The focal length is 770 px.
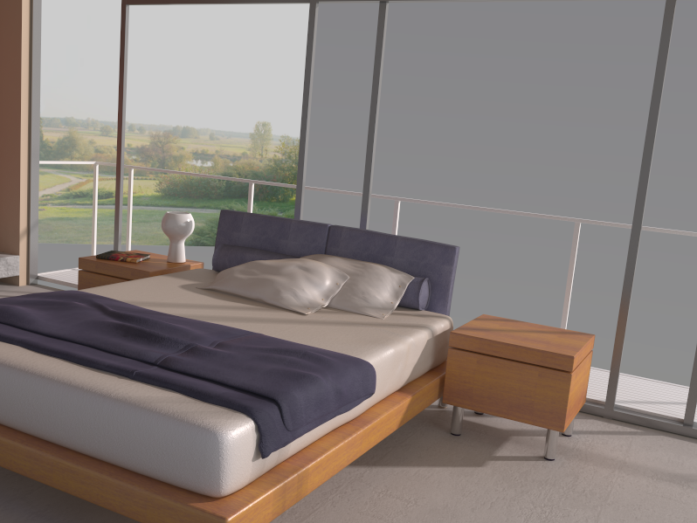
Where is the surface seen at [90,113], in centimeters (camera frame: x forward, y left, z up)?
(2248, 755, 434)

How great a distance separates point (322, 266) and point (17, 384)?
1954mm

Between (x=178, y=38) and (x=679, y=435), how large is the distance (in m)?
21.3

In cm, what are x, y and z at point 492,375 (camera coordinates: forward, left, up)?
(393, -72, -57)

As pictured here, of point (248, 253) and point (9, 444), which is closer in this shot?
point (9, 444)

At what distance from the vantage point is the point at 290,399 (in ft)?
9.07

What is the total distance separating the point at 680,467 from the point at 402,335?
5.17 ft

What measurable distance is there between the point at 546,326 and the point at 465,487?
1188 millimetres

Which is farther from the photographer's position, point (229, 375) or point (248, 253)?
point (248, 253)

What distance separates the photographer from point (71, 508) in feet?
9.77

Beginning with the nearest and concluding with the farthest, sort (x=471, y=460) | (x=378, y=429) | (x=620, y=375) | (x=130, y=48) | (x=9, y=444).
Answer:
(x=9, y=444) < (x=378, y=429) < (x=471, y=460) < (x=620, y=375) < (x=130, y=48)

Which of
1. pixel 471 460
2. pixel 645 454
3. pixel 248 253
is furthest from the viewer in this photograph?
pixel 248 253

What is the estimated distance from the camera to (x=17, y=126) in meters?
6.45

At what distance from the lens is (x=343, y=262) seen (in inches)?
179

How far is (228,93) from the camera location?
78.7 ft

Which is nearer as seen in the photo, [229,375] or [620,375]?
[229,375]

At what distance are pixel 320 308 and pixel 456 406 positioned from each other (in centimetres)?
89

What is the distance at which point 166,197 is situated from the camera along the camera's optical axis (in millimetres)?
23810

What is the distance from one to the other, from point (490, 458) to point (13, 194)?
187 inches

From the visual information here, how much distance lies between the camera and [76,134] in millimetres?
22439

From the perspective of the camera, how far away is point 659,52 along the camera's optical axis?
4.27 meters

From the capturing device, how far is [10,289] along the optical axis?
21.3 feet

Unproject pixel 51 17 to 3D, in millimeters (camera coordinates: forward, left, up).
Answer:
(21631, 8350, 6886)
